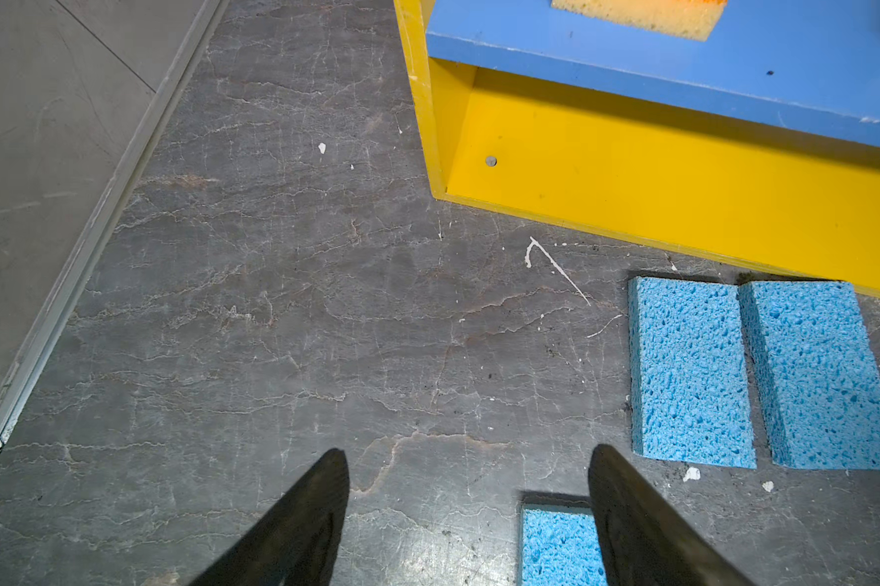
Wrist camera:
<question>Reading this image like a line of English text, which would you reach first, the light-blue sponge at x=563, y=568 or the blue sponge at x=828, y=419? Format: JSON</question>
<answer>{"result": "the light-blue sponge"}</answer>
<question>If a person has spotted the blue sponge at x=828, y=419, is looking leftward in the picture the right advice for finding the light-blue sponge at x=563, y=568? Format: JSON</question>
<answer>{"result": "yes"}</answer>
